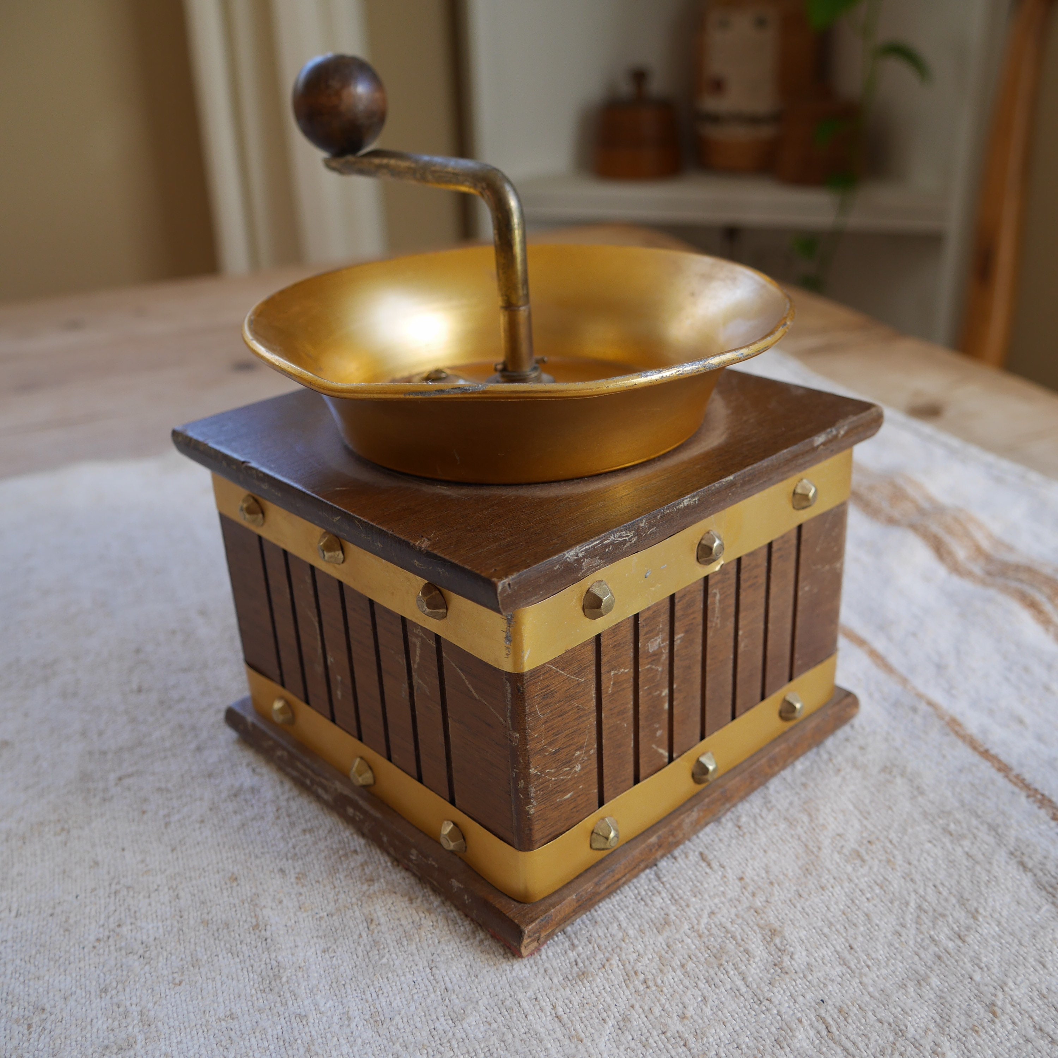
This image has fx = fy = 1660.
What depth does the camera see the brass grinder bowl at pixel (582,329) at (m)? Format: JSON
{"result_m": 0.441}
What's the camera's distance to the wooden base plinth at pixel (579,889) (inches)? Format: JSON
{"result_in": 15.2}
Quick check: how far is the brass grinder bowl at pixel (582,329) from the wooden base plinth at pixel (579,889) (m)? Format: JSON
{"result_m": 0.147}
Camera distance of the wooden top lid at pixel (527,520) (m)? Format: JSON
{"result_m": 0.364}
